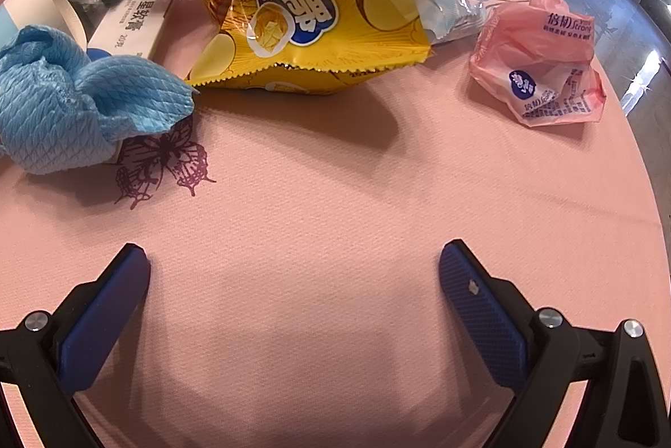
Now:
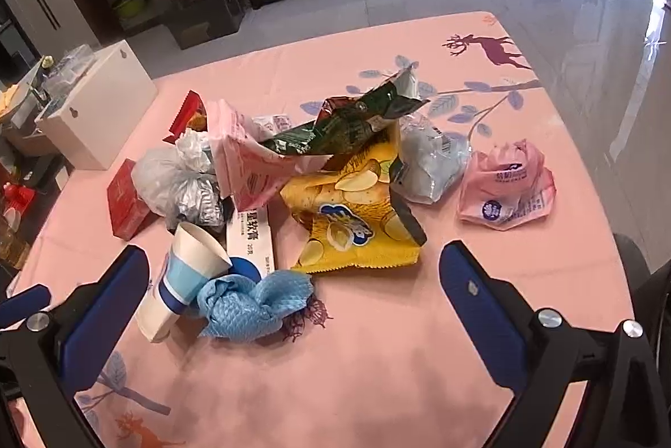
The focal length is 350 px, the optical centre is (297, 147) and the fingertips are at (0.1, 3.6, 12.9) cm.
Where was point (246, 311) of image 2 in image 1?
[43, 88]
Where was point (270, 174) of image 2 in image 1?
out of view
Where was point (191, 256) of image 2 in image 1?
[23, 7]
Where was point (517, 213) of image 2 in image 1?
[554, 106]
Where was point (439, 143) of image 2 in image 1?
out of view
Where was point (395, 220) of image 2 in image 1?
out of view
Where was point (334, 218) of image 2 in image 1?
out of view
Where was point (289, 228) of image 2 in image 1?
[195, 38]
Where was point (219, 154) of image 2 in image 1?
out of view
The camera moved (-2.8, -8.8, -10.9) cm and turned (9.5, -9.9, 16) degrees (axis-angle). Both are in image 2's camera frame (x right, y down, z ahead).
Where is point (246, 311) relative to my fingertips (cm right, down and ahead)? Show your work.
In image 1: (43, 88)
Lens distortion: too large to triangulate
Estimated depth ≈ 20.4 cm
Right of the camera ≈ -3.3 cm
Down from the camera ≈ 10.4 cm
Offset = (right, down, depth) - fingertips = (-3.3, 10.4, 20.4) - (0.1, 3.6, 12.9) = (-3.4, 6.8, 7.5) cm
Between the fingers? no
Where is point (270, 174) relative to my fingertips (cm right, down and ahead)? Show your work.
In image 1: out of view, so can't triangulate
Estimated depth ≈ 27.7 cm
Right of the camera = (x - centre x) · depth / focal length = (270 - 297) · 27.7 / 350 = -2.1 cm
Down from the camera = (y - centre y) · depth / focal length = (174 - 147) · 27.7 / 350 = 2.1 cm
Offset = (right, down, depth) - fingertips = (-2.1, 2.1, 27.7) - (0.1, 3.6, 12.9) = (-2.2, -1.5, 14.8) cm
Between the fingers? no
